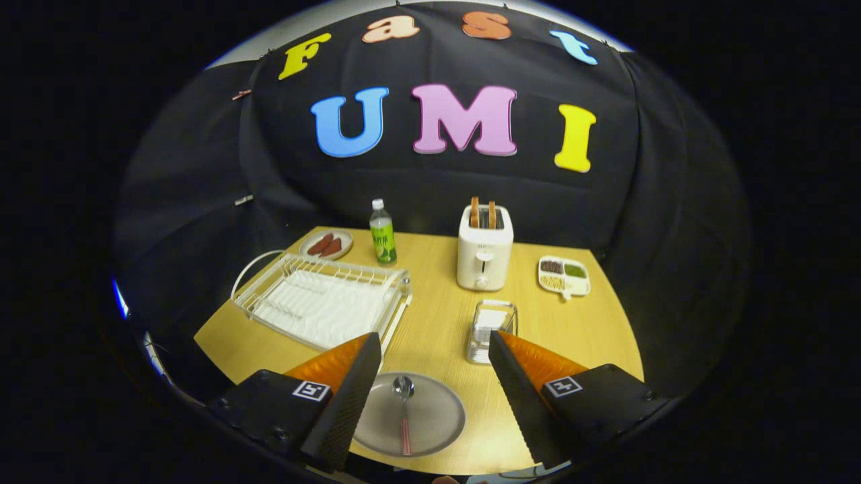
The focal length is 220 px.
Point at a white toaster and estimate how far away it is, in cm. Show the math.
Position in the image: (485, 243)
Endpoints: (458, 246), (511, 249)
Span in pixels = sqrt((511 - 458)**2 + (249 - 246)**2) = 53 px
Actual span ~ 11.6 cm
Distance = focal length * actual span / span in pixels = 220 * 11.6 / 53 = 48.2 cm
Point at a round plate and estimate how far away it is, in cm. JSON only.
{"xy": [342, 234], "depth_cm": 76.3}
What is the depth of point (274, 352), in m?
0.334
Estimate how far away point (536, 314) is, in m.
0.444
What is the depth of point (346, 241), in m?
0.718
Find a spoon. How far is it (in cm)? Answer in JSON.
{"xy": [401, 385], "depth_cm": 29.4}
